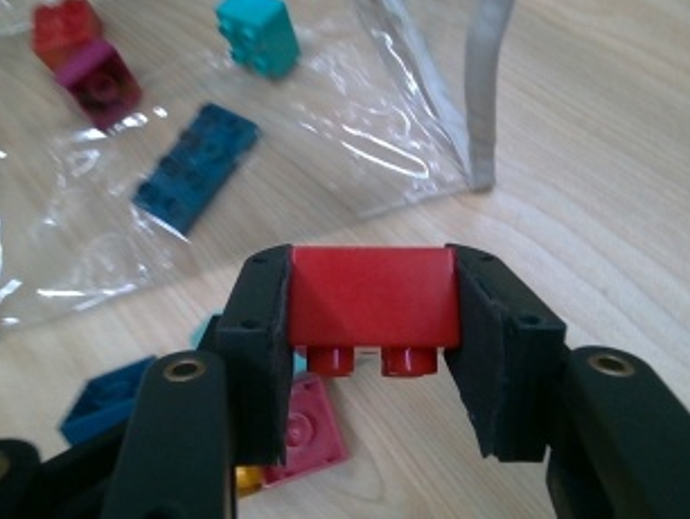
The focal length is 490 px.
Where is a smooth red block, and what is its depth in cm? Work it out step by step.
Position in the image: (95, 75)
Endpoints: (79, 103), (125, 63)
Apparent span = √((125 − 79)² + (103 − 63)²) = 61 px
True span ≈ 3.1 cm
Distance from the camera = focal length × true span / apparent span = 490 × 3.1 / 61 = 24.9 cm
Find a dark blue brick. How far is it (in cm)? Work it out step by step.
Position in the image: (181, 186)
Endpoints: (157, 217), (233, 116)
Apparent span = √((233 − 157)² + (217 − 116)²) = 126 px
True span ≈ 6.0 cm
Distance from the camera = focal length × true span / apparent span = 490 × 6.0 / 126 = 23.3 cm
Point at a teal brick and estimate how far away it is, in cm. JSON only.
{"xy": [258, 32], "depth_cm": 22.8}
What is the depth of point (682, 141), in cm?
21.0
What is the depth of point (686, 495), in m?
0.05
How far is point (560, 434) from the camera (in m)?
0.07
